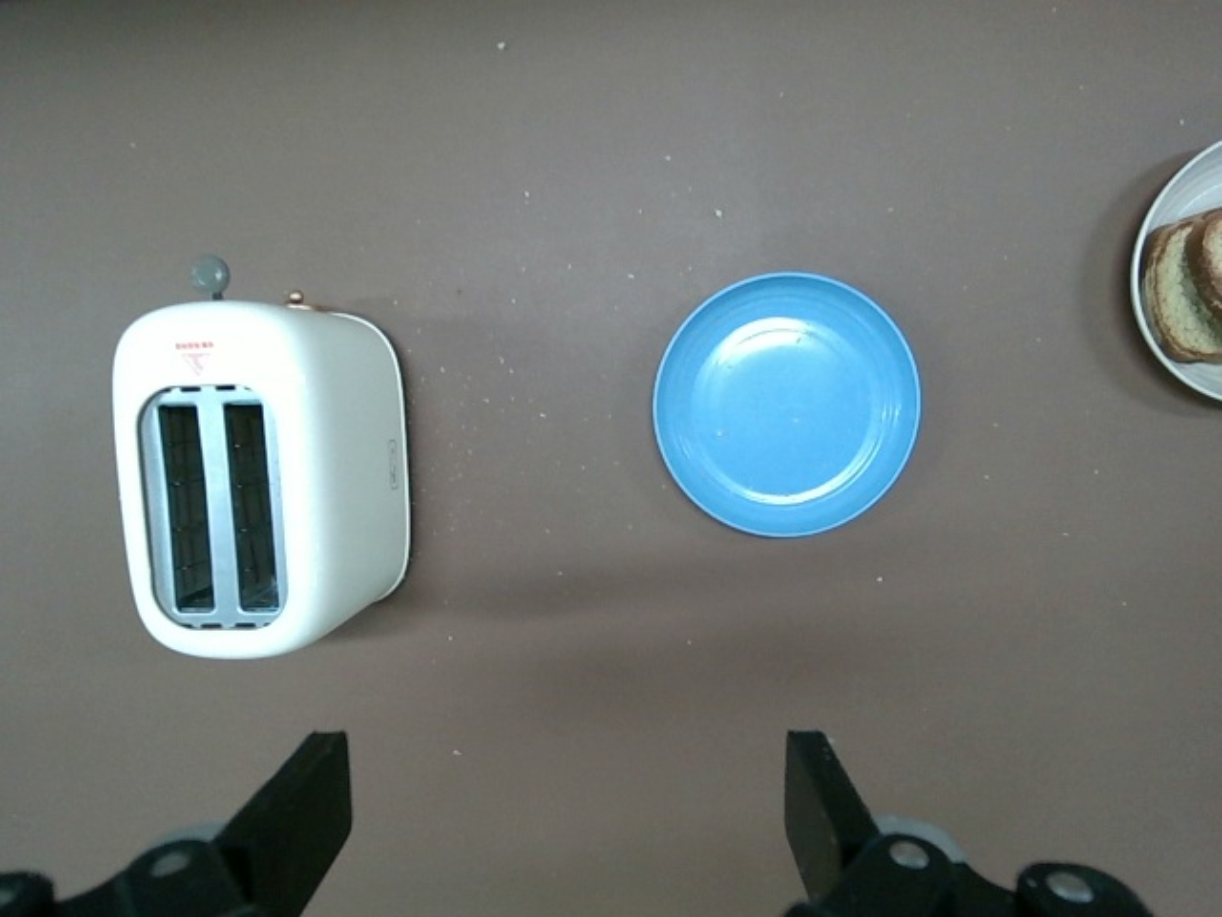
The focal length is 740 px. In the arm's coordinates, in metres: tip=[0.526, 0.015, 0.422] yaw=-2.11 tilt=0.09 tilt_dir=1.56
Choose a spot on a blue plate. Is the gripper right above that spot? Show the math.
Blue plate: pixel (787, 392)
Going straight down, the gripper lands at: (647, 472)
Offset right in the picture: about 0.108 m
Offset up in the picture: about 0.060 m
Picture right, in the arm's axes = (cos(yaw), sin(yaw)) = (cos(-2.11), sin(-2.11)) = (-0.513, -0.858)
Picture up, in the arm's axes = (-sin(yaw), cos(yaw)) = (0.858, -0.513)
Move = offset right * picture right + offset up * picture up = 0.108 * (-0.513, -0.858) + 0.060 * (0.858, -0.513) = (-0.004, -0.123) m
New position = tip + move = (0.526, 0.015) + (-0.004, -0.123) = (0.522, -0.108) m
Distance to move = sqrt((-0.004)^2 + (-0.123)^2) = 0.123 m
Lined up (within 0.02 m)? 0.123 >= 0.02, so no
